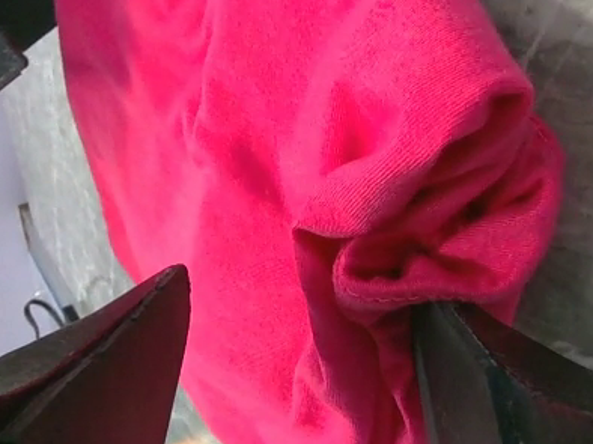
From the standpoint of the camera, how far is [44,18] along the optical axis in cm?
27.3

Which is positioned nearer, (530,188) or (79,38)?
(530,188)

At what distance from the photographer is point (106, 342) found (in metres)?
0.095

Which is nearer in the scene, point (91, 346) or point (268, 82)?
point (91, 346)

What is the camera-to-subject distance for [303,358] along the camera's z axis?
0.511ft

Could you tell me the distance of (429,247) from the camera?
0.117 metres

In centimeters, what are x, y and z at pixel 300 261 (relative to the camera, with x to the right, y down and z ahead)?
(0.1, 0.8, 12.9)

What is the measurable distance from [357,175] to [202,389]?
144 mm

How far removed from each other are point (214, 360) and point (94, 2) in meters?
0.136

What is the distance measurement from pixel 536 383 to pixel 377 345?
0.202 feet

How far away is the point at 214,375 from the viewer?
0.205m

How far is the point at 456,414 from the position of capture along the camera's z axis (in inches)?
3.80

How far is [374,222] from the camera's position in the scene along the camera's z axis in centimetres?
11.3

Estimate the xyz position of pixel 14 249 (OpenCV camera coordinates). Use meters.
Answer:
(-0.387, 0.037, 0.826)

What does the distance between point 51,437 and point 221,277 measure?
11.0 cm

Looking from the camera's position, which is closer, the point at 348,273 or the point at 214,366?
the point at 348,273

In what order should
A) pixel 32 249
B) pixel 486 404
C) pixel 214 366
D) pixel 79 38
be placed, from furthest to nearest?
pixel 32 249 → pixel 79 38 → pixel 214 366 → pixel 486 404

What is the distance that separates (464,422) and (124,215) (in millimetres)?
192

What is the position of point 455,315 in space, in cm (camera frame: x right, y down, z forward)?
(2.8, 1.6, 10.4)

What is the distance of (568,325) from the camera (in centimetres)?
12.2

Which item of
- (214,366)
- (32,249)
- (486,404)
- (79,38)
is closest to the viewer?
(486,404)

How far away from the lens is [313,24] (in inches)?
5.30

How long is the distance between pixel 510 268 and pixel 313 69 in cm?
6.3
